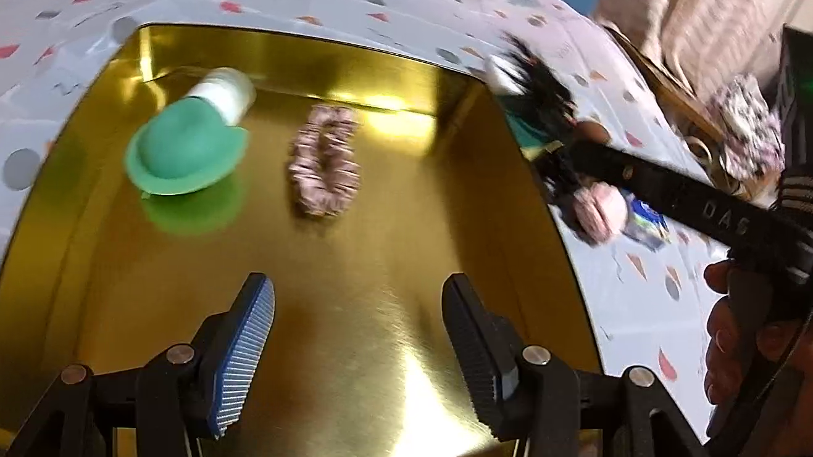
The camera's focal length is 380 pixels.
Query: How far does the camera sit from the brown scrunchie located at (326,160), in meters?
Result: 0.231 meters
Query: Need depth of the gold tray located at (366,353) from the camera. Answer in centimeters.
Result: 18.0 centimeters
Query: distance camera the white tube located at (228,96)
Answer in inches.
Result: 8.6 inches
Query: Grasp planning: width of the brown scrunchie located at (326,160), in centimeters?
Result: 4.0 centimeters
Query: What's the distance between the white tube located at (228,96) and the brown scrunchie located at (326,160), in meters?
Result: 0.073 meters
